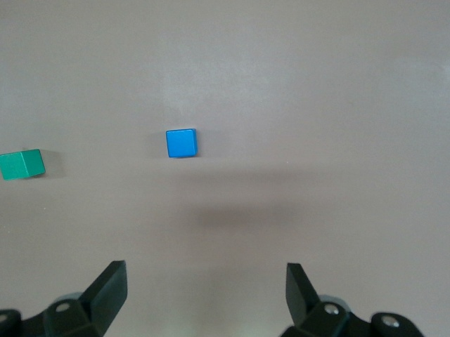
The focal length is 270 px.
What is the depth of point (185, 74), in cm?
52.3
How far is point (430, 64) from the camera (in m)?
0.519
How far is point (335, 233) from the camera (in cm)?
57.7
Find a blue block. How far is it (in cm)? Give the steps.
Location: (181, 140)
Edge pixels: (167, 144), (196, 142)
Size in pixels = √((196 - 167)² + (144 - 142)²) = 29 px
Real size ≈ 5.3 cm
Distance from the camera = focal length · real size / size in pixels = 270 · 5.3 / 29 = 49.3 cm
